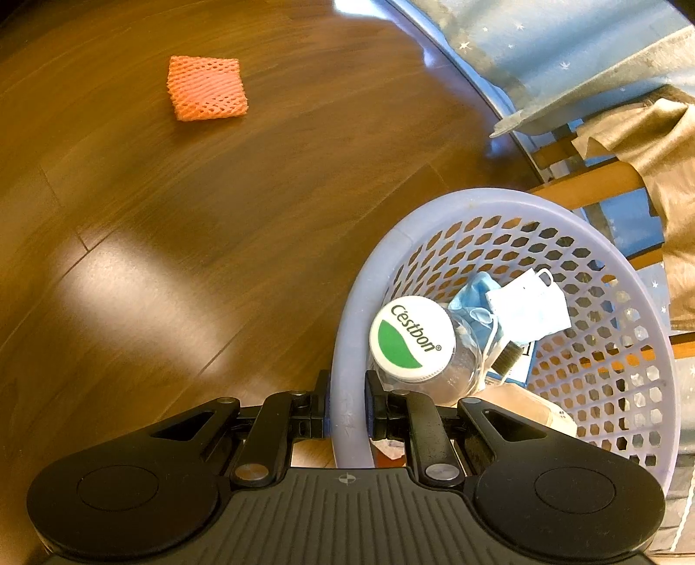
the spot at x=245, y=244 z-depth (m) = 0.27
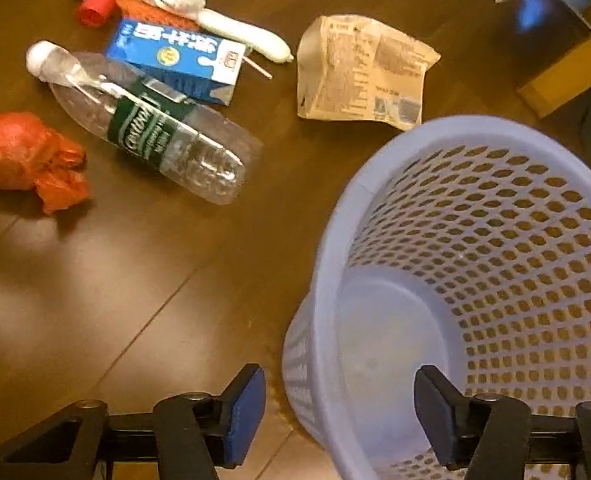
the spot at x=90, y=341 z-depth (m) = 0.34
